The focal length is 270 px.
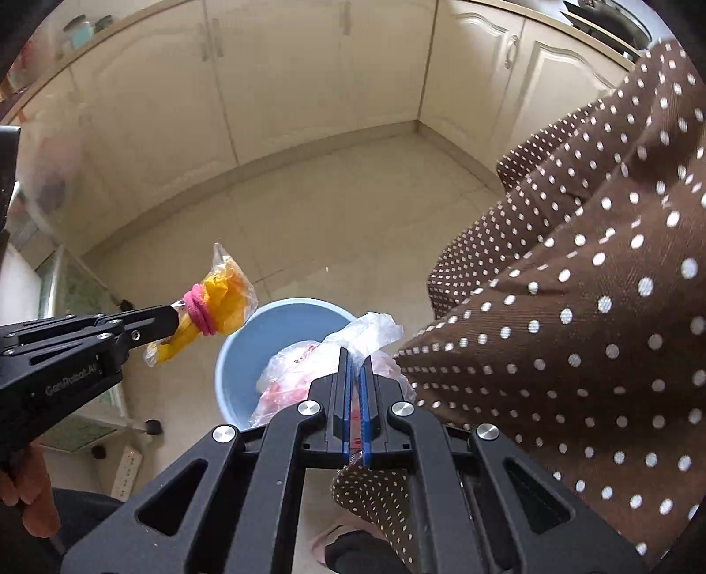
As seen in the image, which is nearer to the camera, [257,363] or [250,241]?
[257,363]

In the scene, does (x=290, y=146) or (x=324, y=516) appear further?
(x=290, y=146)

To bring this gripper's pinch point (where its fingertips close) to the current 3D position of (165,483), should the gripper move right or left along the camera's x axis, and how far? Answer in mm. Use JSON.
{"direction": "left", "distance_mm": 44}

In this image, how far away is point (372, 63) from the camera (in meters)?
0.770

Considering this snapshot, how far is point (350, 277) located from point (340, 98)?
70.3 centimetres

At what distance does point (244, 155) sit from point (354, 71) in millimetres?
524

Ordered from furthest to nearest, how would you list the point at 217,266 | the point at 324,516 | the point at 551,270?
the point at 324,516 > the point at 217,266 > the point at 551,270

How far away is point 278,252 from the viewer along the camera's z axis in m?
0.792

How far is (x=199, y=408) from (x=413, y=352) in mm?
638

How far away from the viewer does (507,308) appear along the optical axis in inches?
3.16

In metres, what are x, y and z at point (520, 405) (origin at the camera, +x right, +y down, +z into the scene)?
(0.057, 0.039, 0.073)

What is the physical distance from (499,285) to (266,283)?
710 millimetres

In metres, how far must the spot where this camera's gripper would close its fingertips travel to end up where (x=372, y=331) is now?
0.019

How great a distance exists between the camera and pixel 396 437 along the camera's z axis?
69 millimetres

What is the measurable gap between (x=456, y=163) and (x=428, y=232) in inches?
19.23

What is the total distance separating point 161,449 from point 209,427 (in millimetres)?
173

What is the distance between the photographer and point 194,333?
15.0cm

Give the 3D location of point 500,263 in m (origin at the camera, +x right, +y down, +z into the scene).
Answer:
(0.110, -0.019, 0.179)

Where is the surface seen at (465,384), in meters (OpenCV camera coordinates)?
(0.048, 0.040, 0.102)

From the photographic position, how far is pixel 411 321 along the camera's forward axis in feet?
2.275

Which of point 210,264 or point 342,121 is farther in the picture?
point 342,121

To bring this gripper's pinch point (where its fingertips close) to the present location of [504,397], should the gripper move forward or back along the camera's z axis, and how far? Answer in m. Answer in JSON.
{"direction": "back", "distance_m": 0.049}

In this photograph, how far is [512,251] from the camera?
0.165 meters

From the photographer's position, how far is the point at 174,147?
26.56 inches

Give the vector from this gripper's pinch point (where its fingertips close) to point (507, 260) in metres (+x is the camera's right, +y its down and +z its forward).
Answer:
(0.110, -0.056, 0.041)

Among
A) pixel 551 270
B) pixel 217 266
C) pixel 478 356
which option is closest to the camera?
pixel 551 270

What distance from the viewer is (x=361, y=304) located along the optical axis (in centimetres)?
71.4
